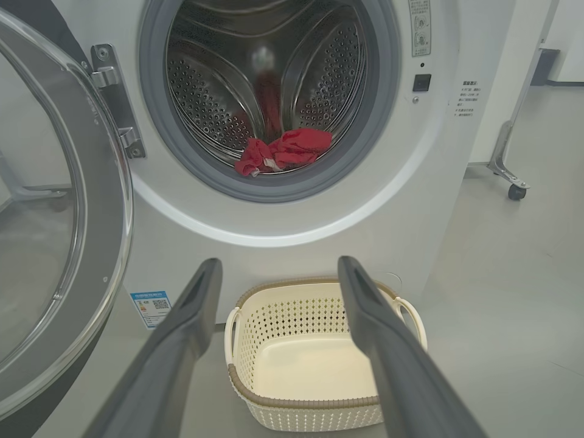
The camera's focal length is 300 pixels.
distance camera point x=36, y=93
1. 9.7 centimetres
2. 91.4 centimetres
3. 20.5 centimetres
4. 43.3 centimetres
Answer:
3
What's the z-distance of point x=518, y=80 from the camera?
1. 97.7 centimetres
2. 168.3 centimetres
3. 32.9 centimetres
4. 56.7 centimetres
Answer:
1
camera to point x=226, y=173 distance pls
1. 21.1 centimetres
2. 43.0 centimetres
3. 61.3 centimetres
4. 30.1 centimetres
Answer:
2
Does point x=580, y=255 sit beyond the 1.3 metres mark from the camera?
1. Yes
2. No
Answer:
2
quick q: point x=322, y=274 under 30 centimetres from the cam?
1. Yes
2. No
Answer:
2
